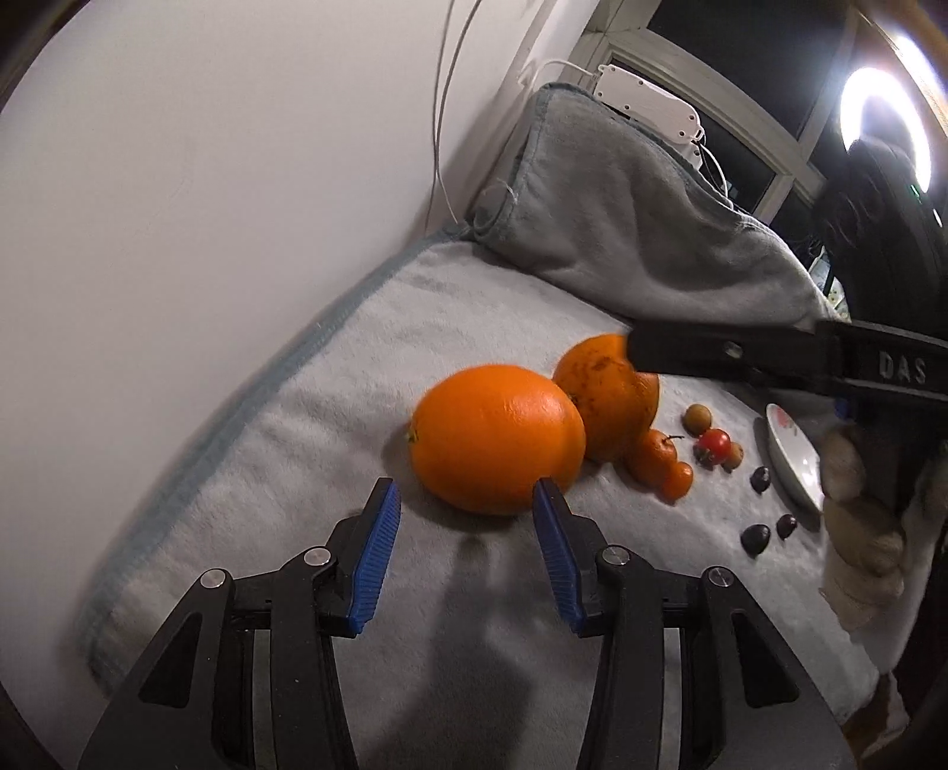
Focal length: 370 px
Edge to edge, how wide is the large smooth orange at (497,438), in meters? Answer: ~0.07 meters
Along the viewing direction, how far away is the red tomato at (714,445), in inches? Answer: ~10 inches
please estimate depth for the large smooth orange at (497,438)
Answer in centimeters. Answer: ~13 centimeters
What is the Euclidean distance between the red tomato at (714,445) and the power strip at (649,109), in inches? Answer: ~14 inches
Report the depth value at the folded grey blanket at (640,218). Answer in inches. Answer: ~13 inches
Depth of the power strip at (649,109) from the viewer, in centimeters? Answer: ~27 centimeters
